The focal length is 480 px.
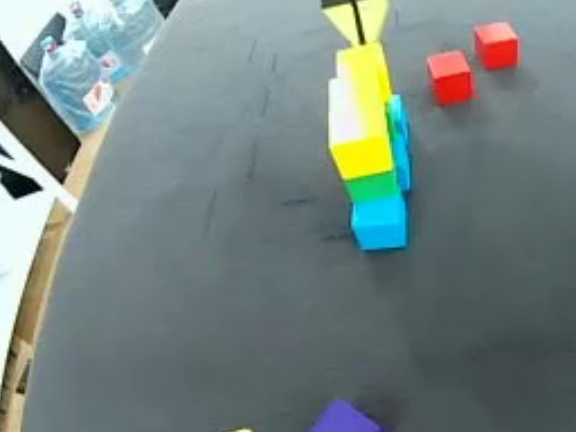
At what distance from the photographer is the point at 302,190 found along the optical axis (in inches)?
14.63

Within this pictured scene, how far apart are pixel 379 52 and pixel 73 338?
339mm

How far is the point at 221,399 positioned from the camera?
0.978 feet

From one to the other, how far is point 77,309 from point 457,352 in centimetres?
32.9

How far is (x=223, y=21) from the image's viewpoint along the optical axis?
601 millimetres

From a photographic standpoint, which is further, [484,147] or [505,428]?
[484,147]

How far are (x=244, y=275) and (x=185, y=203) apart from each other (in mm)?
105

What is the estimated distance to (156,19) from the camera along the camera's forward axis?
2085 mm

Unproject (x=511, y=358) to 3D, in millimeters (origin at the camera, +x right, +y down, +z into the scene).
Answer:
(126, 82, 240)

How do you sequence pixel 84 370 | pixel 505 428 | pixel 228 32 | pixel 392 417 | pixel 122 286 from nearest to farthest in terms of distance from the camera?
pixel 505 428 < pixel 392 417 < pixel 84 370 < pixel 122 286 < pixel 228 32

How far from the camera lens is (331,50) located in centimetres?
47.0

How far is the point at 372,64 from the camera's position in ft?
0.960

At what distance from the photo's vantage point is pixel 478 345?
25.3 cm

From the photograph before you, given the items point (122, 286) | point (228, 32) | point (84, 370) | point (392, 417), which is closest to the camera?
point (392, 417)

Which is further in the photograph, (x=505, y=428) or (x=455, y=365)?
(x=455, y=365)

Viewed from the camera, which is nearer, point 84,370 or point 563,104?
point 563,104

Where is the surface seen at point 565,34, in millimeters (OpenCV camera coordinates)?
(252, -185, 376)

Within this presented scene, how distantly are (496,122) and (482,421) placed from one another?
23.0cm

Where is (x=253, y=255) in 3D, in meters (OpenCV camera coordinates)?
(-0.026, 0.029, 0.354)

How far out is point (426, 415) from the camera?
242 millimetres

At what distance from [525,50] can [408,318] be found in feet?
0.914

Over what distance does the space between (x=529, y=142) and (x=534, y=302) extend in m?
0.133

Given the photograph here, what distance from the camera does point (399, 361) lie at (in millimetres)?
267
